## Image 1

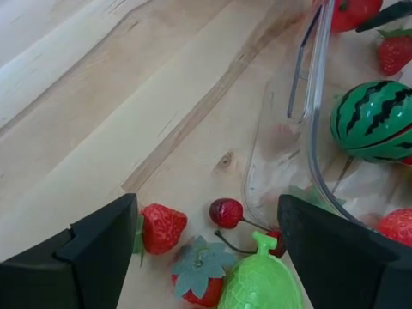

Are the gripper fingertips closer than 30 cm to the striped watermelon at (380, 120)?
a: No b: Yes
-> b: Yes
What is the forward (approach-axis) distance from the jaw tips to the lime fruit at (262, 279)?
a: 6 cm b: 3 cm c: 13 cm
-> b: 3 cm
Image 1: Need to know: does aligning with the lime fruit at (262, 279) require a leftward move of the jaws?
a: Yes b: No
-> b: No
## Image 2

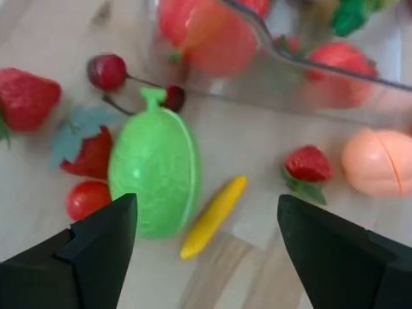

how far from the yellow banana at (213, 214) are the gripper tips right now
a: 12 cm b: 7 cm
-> b: 7 cm
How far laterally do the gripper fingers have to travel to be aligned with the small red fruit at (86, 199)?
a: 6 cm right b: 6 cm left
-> b: 6 cm left
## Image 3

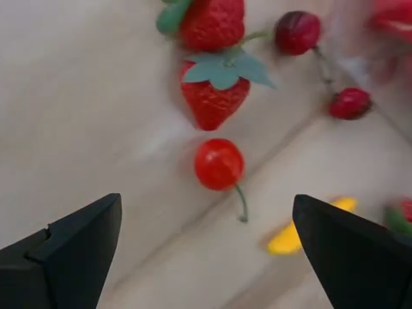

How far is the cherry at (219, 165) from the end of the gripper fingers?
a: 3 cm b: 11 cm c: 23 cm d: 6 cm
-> a: 3 cm
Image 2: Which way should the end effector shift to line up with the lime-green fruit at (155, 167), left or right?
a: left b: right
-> a: left
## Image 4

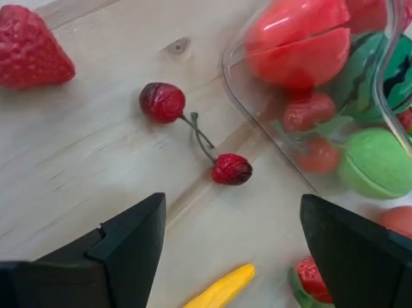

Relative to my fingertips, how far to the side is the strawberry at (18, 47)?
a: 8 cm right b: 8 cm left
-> b: 8 cm left
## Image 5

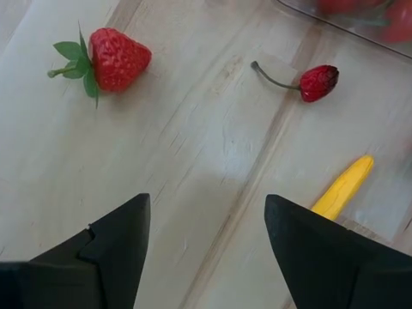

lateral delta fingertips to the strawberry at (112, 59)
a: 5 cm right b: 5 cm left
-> b: 5 cm left
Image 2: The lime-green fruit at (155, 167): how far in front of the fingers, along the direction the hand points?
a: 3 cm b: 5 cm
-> a: 3 cm
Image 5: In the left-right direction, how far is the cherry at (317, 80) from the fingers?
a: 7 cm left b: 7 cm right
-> b: 7 cm right
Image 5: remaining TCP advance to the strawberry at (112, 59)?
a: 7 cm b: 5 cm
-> b: 5 cm
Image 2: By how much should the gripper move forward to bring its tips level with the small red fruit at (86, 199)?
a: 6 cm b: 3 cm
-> b: 3 cm
